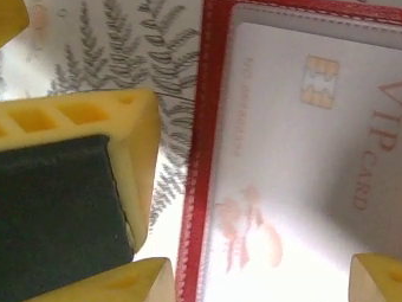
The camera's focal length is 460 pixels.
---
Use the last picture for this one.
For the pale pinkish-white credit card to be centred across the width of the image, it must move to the left.
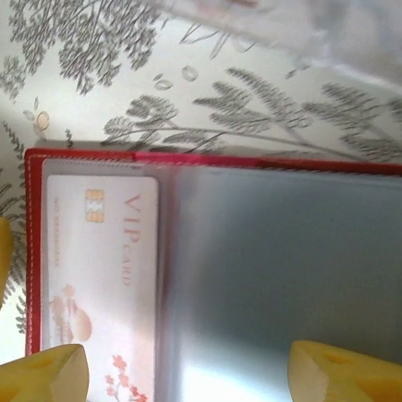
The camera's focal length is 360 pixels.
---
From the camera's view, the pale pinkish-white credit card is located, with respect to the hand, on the left.
